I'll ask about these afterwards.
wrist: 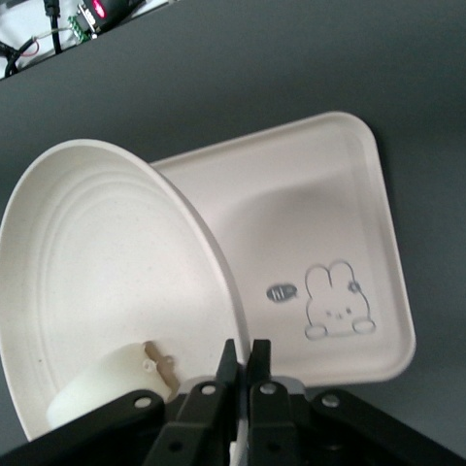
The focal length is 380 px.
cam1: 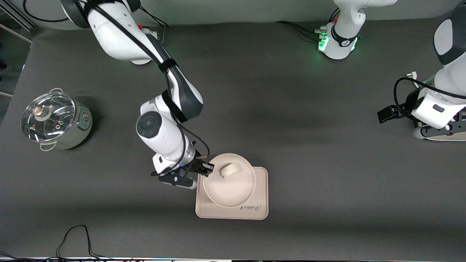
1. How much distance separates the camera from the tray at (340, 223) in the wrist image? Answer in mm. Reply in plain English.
From the lens, the tray at (340, 223) in the wrist image is about 321 mm away.
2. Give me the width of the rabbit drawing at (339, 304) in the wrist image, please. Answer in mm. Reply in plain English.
The span of the rabbit drawing at (339, 304) in the wrist image from edge to edge is 50 mm.
